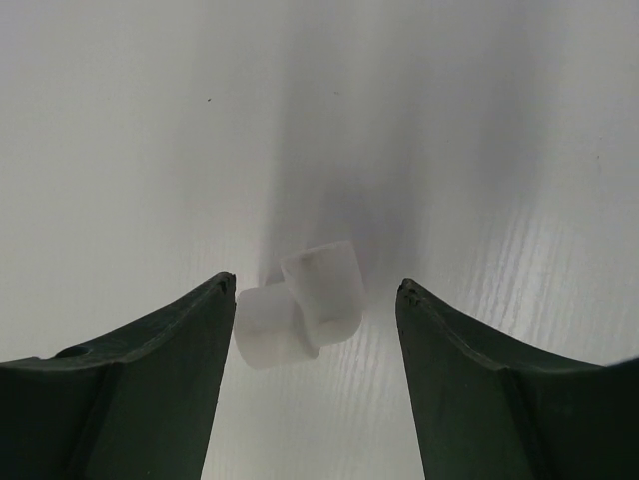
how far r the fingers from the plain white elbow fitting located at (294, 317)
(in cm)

Around 2 centimetres

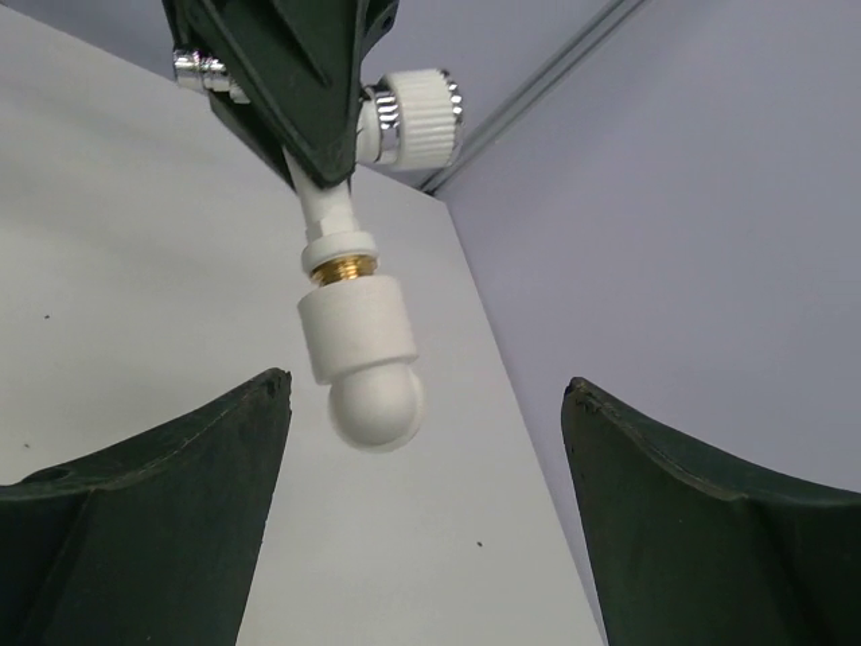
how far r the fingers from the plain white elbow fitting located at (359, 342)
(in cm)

Around 3 centimetres

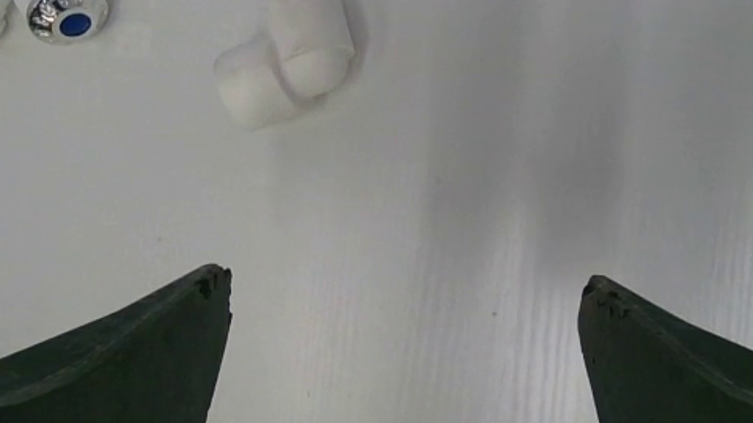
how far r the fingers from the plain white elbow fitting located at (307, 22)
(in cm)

Around 15 centimetres

